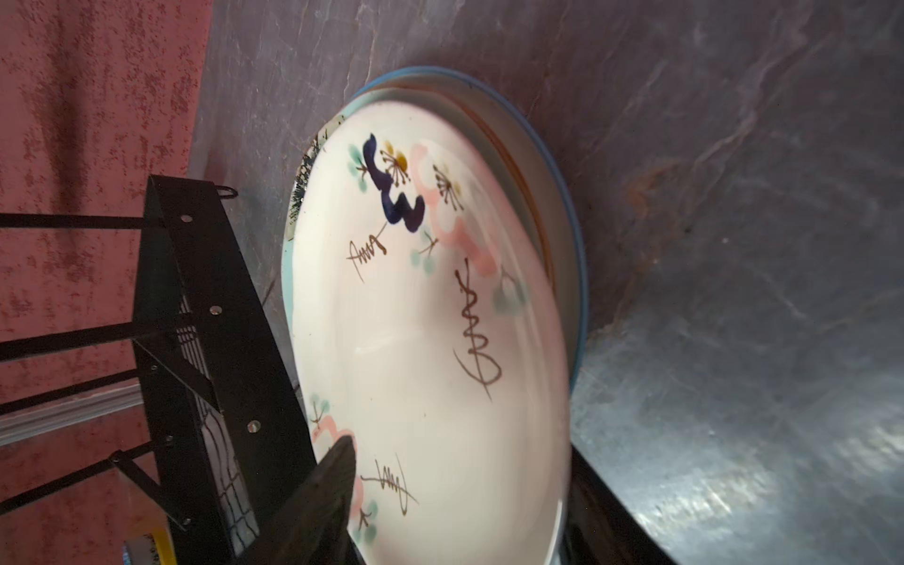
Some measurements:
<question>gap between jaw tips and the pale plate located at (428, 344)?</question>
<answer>approx. 0.049 metres</answer>
